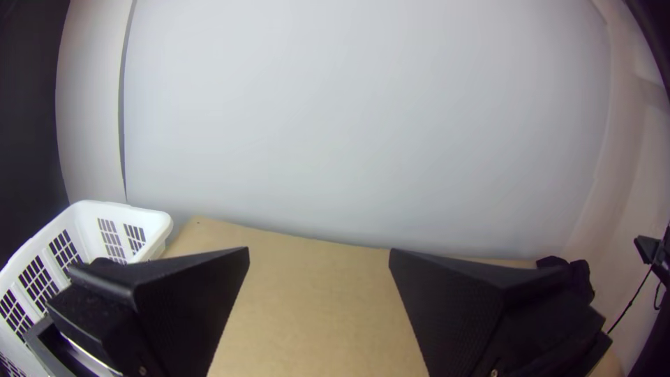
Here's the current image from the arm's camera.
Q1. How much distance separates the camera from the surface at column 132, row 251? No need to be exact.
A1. 46 cm

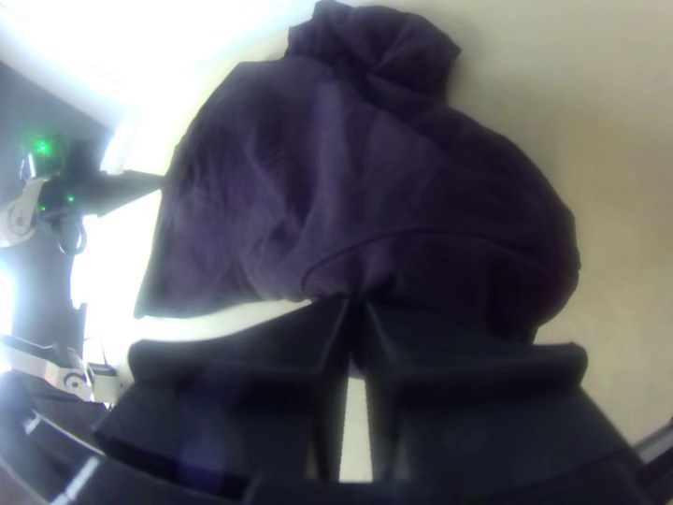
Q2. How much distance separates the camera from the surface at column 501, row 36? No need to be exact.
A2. 24 cm

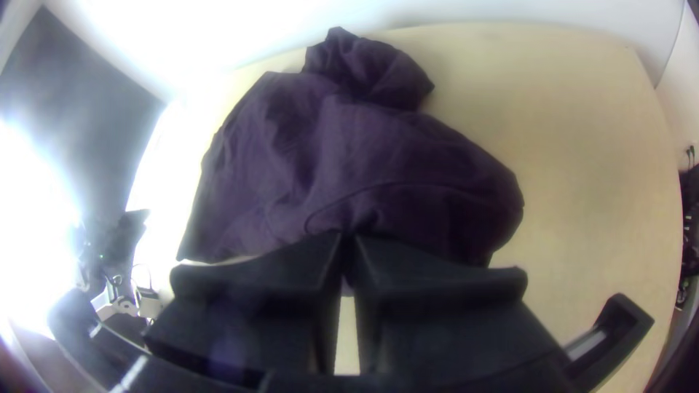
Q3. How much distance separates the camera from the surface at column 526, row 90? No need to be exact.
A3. 26 cm

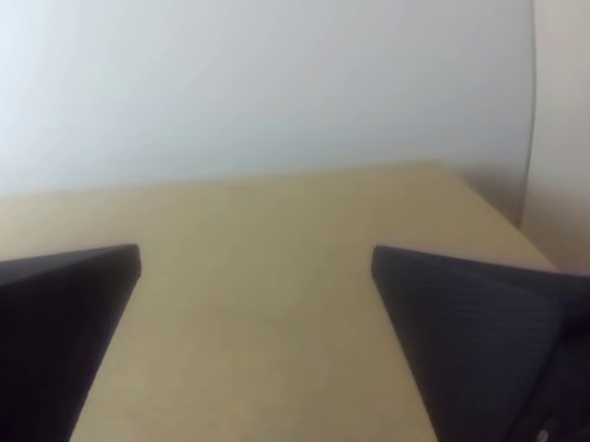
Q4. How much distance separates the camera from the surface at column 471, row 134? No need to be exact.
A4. 69 cm

